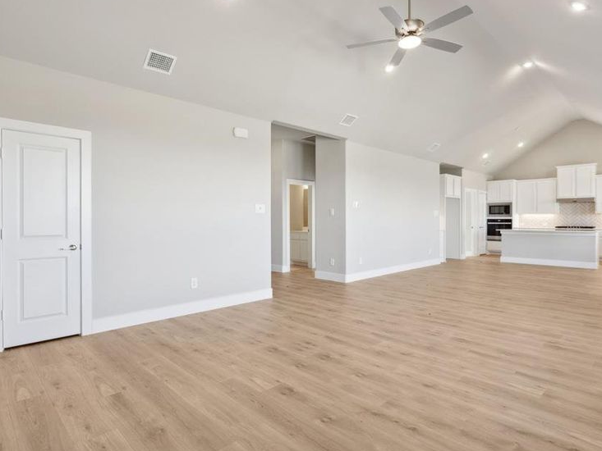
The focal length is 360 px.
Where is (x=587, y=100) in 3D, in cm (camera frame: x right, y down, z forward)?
(614, -268, 743)

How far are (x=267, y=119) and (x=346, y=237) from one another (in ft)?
8.83

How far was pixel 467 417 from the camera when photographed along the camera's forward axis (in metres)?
2.15

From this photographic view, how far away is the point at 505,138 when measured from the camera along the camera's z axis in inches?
381

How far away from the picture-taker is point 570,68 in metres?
5.45

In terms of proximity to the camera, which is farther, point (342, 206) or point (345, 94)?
point (342, 206)

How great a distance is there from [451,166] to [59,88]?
31.7 ft

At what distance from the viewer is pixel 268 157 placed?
5.54 metres

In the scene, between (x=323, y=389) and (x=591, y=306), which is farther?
(x=591, y=306)

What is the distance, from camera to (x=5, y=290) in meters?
3.44

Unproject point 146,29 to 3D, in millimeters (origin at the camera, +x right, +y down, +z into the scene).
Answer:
(-1506, -1916, 3500)

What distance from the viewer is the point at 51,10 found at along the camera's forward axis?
3.09 m

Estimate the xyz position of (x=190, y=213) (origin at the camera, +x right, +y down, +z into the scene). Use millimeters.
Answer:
(-1427, -158, 4674)

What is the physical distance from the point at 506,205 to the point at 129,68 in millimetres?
11758

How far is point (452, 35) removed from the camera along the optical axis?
4883 mm

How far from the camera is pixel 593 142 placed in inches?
412

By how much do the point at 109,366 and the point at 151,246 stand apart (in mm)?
1613

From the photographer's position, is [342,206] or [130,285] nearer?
[130,285]

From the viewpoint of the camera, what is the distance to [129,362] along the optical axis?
10.2ft

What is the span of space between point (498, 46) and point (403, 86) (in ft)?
5.15

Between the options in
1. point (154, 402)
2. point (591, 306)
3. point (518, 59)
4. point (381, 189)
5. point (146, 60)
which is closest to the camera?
point (154, 402)

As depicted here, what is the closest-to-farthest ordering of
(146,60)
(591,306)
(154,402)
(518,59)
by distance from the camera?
(154,402)
(146,60)
(591,306)
(518,59)

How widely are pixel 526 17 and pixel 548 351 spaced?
3644 mm
